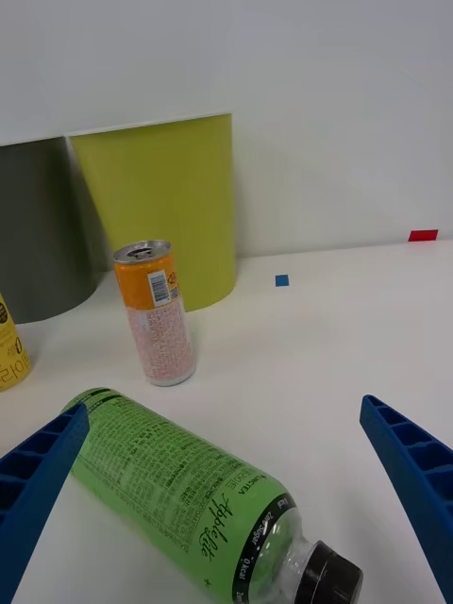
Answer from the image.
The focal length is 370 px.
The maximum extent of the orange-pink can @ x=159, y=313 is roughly 140 millimetres.
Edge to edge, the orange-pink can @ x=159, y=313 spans 48 millimetres.
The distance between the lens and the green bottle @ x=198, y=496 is 188 millimetres.
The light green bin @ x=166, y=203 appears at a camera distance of 415 millimetres.
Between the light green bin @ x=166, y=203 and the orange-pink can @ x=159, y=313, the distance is 153 millimetres.
